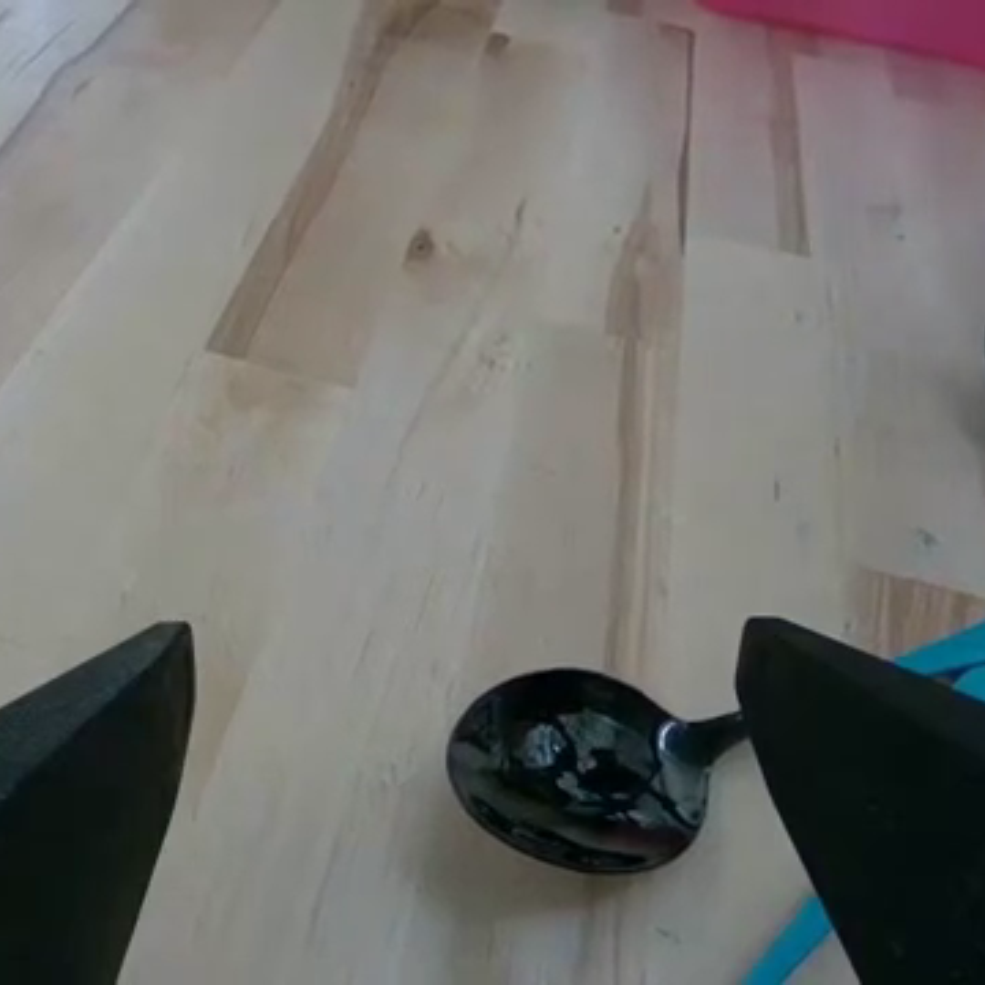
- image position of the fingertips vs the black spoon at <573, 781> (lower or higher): higher
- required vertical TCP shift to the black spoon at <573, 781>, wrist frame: down by 4.3 cm
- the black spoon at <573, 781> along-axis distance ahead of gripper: 3.2 cm
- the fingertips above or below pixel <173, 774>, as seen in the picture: above
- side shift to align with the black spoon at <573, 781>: right by 2.2 cm
